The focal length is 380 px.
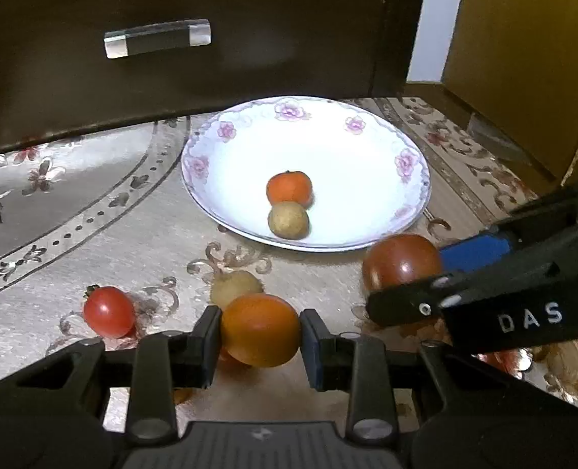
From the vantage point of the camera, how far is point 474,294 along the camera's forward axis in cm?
10.4

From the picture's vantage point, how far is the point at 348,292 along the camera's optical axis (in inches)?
8.98

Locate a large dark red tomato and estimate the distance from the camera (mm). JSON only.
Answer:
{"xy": [402, 262], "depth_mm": 168}

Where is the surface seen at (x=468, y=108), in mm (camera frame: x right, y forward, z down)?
(452, 832, -310)

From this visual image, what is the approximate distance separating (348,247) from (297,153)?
131 millimetres

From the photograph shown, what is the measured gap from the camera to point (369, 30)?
33.8cm

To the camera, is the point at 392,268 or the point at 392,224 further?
the point at 392,224

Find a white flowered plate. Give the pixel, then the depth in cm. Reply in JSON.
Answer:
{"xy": [384, 140], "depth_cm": 30.2}

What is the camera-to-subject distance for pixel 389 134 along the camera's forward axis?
0.301 meters

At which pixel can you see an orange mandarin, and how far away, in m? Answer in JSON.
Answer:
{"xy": [260, 330], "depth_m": 0.135}

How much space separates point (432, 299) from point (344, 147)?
20.5cm

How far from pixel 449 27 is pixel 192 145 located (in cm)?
84.3

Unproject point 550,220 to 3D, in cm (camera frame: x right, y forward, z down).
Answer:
(12.1, 14.4, -0.6)

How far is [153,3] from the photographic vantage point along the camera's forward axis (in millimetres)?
254

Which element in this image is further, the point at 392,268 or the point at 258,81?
the point at 258,81

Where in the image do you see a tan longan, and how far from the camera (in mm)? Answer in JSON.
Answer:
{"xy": [288, 221], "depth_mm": 228}

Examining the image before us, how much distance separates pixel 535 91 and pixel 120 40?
2.516ft

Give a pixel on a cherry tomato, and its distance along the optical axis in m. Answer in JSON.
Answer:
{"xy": [108, 311], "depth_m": 0.179}

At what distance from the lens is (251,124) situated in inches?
12.35

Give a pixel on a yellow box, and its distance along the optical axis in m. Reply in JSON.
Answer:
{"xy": [552, 18], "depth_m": 0.518}

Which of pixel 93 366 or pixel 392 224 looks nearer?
pixel 93 366

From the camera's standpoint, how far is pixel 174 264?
0.761 feet

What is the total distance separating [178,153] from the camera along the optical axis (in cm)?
30.7
